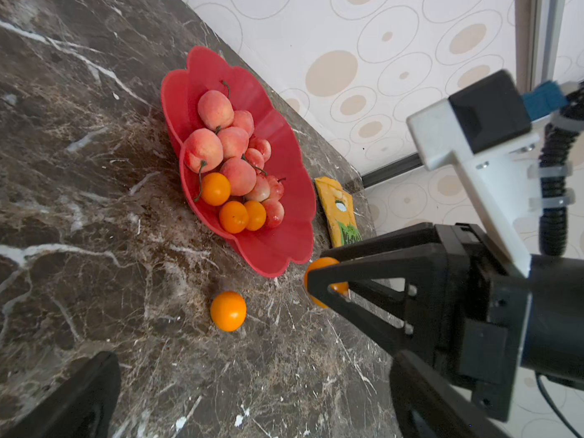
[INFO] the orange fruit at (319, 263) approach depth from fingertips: 0.097 m
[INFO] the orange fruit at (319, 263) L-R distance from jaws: 0.047 m right
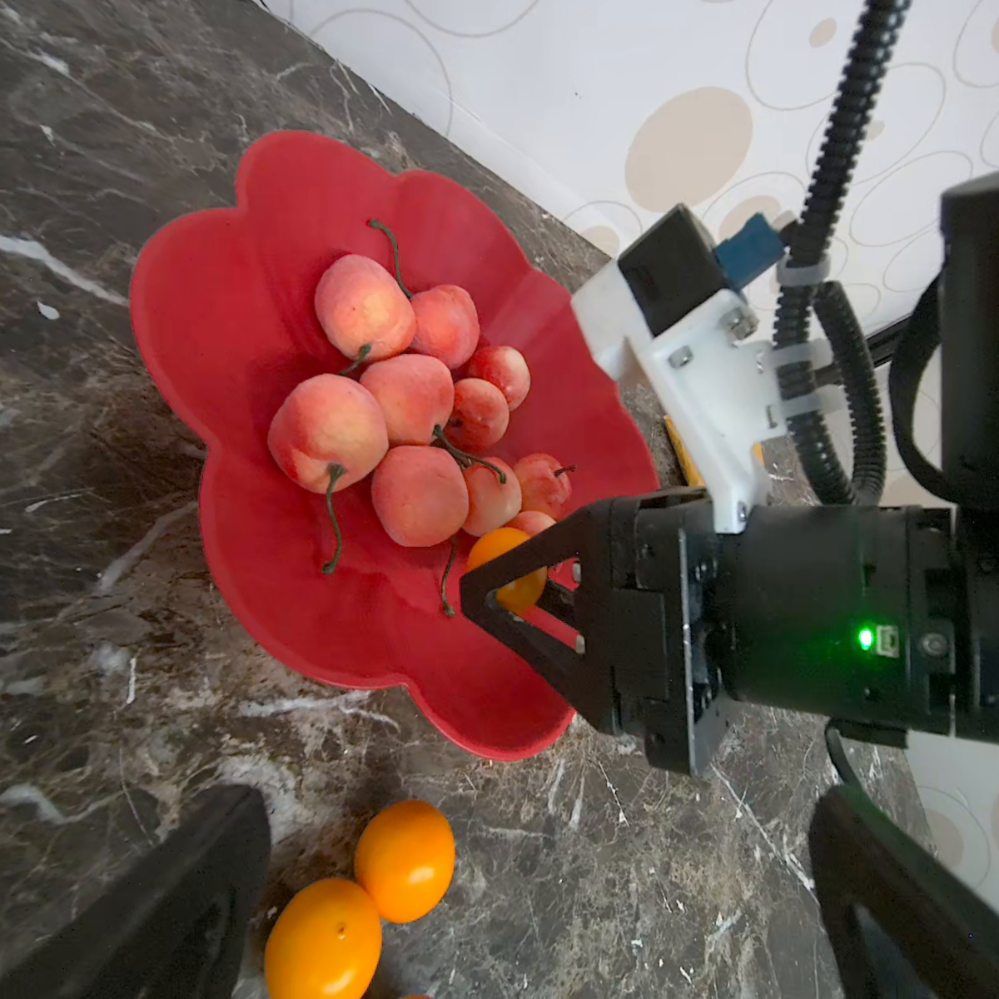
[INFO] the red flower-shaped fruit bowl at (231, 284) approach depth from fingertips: 0.145 m
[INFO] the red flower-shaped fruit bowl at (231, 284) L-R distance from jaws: 0.107 m left
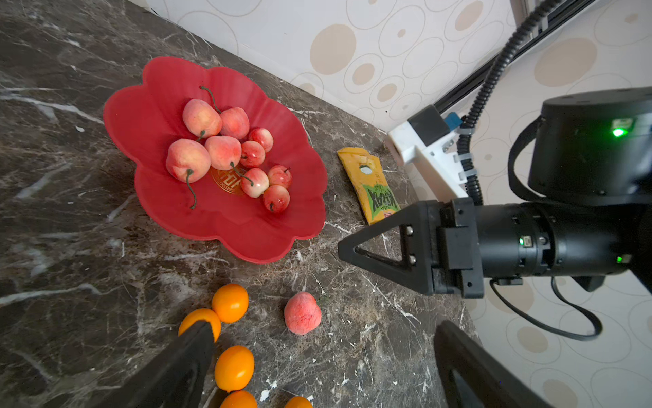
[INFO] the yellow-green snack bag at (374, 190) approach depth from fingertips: 0.405 m
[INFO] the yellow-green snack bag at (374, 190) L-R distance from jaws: 0.115 m right
